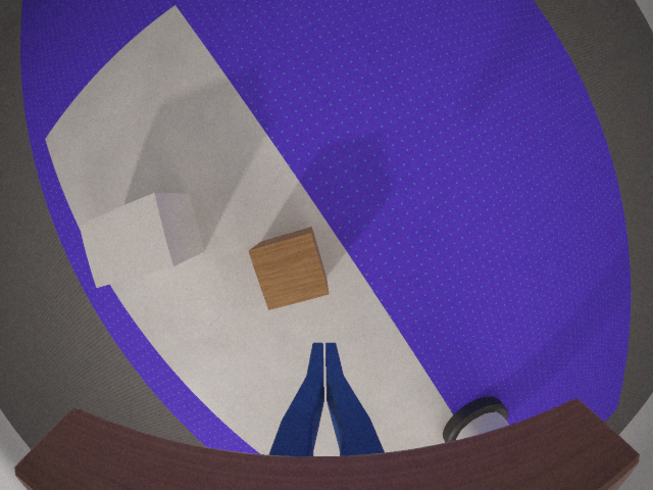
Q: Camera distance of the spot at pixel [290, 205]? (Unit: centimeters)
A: Estimated at 22.8cm.
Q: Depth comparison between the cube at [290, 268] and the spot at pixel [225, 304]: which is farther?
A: The spot at pixel [225, 304], by depth.
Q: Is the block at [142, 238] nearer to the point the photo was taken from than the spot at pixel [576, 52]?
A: Yes
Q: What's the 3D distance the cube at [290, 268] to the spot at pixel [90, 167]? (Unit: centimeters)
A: 24.5cm
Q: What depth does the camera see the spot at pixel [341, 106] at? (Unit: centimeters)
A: Its depth is about 21.7cm.
